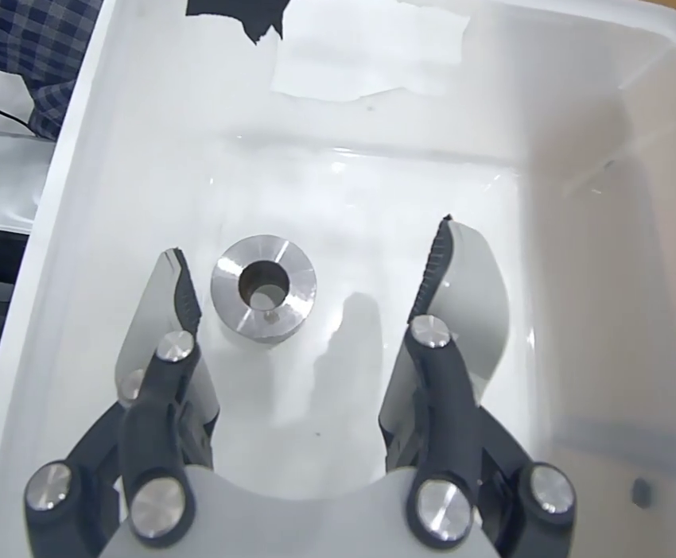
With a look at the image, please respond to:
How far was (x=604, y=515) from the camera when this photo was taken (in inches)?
5.76

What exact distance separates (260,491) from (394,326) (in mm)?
95

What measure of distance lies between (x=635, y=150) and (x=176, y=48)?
180 millimetres

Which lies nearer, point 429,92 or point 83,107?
point 83,107

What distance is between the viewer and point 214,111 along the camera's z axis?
179 millimetres

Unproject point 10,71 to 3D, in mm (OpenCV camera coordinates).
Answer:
(-329, -206, 332)

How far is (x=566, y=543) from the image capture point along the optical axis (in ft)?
0.220

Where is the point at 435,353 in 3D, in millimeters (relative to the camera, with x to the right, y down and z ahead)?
(21, 17, 87)

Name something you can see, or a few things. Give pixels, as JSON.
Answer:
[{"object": "silver metal ring", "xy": [263, 287]}]

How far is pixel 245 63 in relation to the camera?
0.483ft

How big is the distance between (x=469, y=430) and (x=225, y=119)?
0.581 feet

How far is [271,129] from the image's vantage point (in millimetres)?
193

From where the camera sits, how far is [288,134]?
0.641ft

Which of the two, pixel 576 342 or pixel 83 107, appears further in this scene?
pixel 576 342

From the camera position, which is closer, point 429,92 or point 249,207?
point 429,92

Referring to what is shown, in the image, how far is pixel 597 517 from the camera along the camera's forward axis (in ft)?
0.490

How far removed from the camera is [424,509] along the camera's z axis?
0.194 ft

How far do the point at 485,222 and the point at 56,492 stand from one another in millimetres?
201
